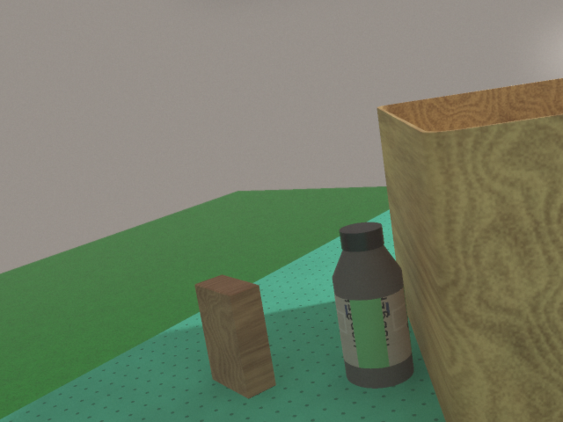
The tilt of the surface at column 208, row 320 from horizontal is 90 degrees.
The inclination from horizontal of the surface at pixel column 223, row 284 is 0 degrees.
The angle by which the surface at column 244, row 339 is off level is 90 degrees.
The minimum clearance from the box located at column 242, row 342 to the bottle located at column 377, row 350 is 52 mm.
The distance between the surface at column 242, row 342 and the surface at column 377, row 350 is 94 mm.
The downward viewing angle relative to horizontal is 11 degrees.
